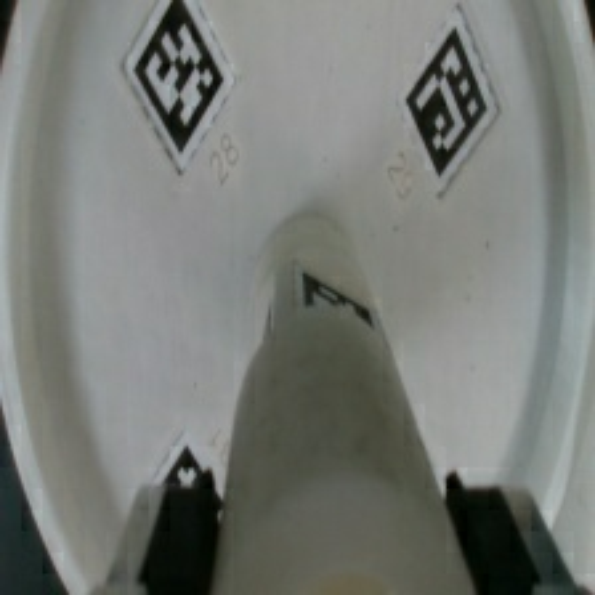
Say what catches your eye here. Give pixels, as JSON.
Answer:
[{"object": "post", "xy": [333, 545]}]

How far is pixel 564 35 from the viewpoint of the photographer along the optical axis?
0.13 m

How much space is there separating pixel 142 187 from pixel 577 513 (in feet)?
0.56

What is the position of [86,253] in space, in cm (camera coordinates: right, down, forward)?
(-7.2, -0.7, 14.1)

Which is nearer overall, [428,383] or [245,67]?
[245,67]

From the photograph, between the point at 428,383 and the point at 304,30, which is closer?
the point at 304,30

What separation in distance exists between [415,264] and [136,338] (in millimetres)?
100

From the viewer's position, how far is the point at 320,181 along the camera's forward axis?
14.3 cm

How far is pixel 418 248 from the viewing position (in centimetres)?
14.9

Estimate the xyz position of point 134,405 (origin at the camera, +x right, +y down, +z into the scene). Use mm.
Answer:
(-60, 23, 151)

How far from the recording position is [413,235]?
0.15 meters

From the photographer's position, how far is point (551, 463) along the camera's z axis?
0.514 ft

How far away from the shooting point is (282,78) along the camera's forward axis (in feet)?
0.45

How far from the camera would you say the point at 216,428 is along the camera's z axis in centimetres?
15.5

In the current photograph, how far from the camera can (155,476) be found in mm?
156

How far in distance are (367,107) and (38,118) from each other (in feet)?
0.34

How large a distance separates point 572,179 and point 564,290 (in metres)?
0.02
